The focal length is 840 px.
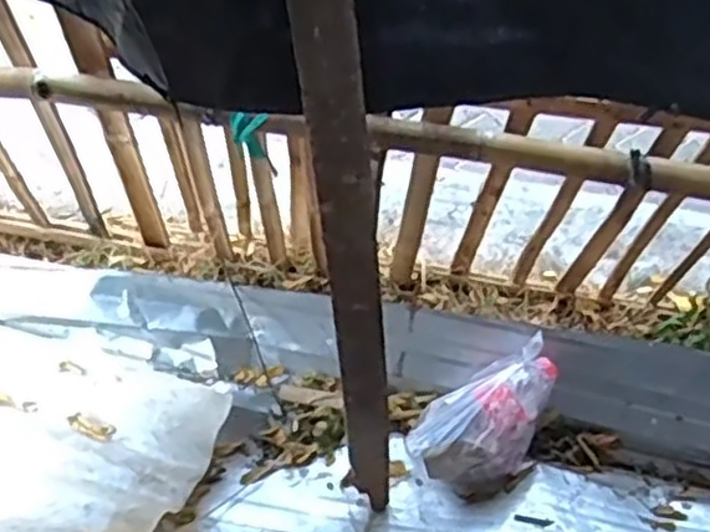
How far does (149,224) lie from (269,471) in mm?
434

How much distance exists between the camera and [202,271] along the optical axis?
134.1cm

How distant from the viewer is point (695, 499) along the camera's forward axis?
3.854 ft

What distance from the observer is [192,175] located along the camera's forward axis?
1230mm

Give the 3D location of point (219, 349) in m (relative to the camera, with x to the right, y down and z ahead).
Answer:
(-0.200, 0.124, 1.236)

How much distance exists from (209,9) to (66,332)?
72.4cm

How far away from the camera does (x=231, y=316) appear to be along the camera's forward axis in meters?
1.22

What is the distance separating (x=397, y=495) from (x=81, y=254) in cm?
68.1

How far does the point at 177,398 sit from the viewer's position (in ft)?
3.89

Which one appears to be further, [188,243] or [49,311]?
[188,243]

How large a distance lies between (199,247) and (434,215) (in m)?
0.43

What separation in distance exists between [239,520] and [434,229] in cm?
63.3

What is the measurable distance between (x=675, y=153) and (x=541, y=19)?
13.71 inches

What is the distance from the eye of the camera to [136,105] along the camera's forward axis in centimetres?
101.1

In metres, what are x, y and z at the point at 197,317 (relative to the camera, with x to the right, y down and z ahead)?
(-0.230, 0.075, 1.220)

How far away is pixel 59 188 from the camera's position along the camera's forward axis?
1.50 m

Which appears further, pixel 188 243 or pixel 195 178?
pixel 188 243

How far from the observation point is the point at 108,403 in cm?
119.5

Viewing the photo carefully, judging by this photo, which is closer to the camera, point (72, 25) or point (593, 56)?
point (593, 56)

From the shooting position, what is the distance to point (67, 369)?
4.026 ft

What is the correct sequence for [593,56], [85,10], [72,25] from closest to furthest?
[593,56]
[85,10]
[72,25]

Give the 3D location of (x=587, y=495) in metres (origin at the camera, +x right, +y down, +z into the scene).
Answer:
(0.319, 0.315, 1.163)

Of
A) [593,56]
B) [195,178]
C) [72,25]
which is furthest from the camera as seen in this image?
[195,178]
